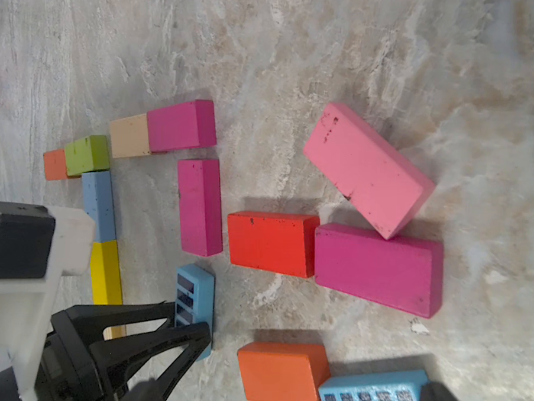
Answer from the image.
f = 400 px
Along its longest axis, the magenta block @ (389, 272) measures 0.063 metres.
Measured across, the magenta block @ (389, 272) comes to 0.028 metres.
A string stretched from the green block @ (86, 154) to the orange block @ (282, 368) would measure 0.263 metres.
